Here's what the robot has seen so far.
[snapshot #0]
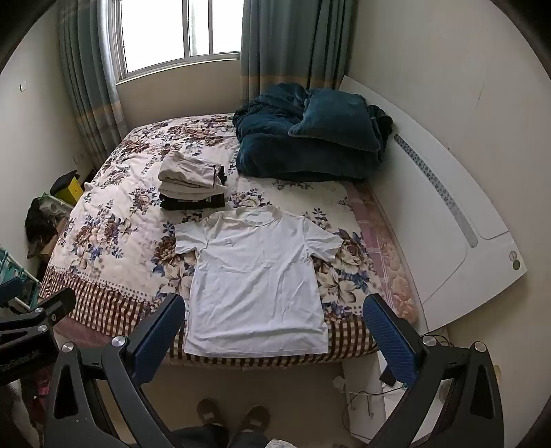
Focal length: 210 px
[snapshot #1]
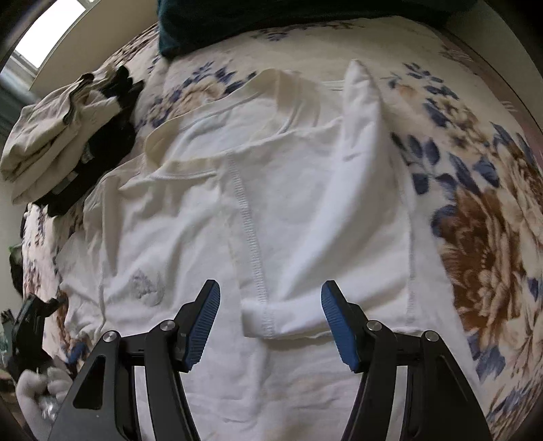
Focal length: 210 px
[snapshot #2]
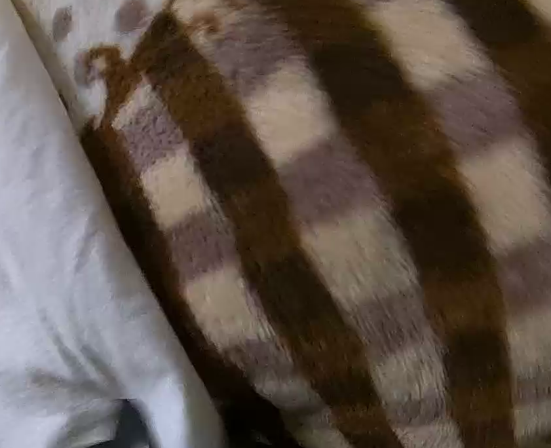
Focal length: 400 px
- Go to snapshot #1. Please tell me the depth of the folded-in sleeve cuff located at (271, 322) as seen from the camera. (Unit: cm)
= 13.8
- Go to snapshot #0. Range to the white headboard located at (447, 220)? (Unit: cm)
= 63.9
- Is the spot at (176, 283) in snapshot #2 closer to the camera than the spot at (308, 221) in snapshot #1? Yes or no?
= yes
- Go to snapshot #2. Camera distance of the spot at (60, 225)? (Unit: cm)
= 10.9
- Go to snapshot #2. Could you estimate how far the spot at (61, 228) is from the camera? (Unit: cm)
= 10.9
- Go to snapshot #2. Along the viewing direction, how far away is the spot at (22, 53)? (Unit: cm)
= 11.1
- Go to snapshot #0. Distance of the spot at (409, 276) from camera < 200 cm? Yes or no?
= yes
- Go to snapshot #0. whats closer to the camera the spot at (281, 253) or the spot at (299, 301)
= spot at (299, 301)
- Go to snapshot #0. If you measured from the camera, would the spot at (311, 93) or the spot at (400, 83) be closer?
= spot at (400, 83)
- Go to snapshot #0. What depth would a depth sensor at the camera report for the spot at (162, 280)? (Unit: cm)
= 73.6
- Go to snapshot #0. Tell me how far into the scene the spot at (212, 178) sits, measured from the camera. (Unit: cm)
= 87.9
